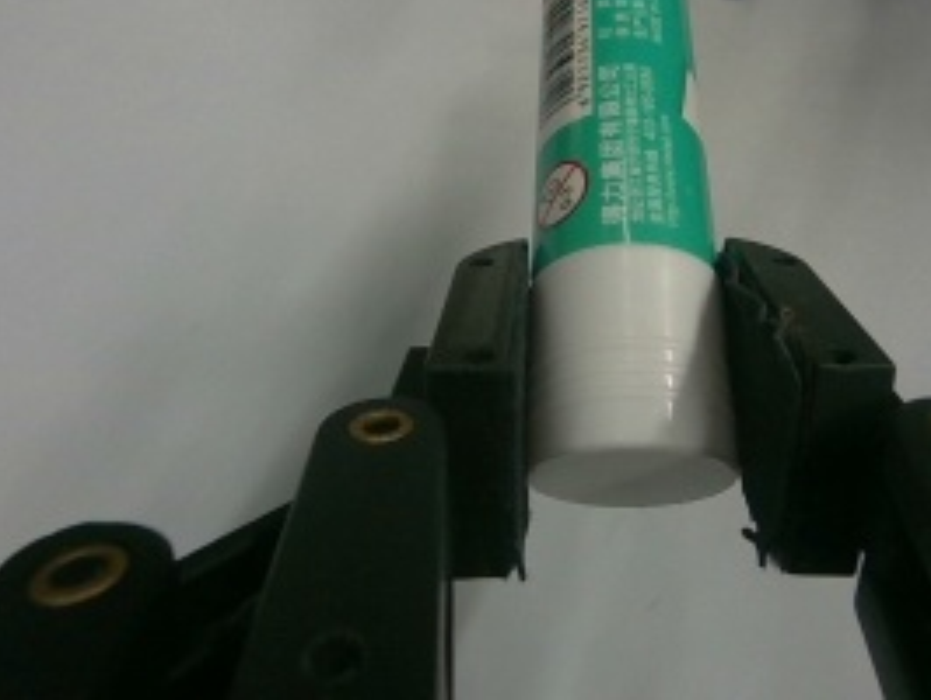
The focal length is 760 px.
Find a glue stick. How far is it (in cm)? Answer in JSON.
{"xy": [628, 390], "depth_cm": 7.5}
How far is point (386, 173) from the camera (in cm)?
20.2
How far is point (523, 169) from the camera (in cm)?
21.0
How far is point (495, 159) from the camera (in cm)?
21.0
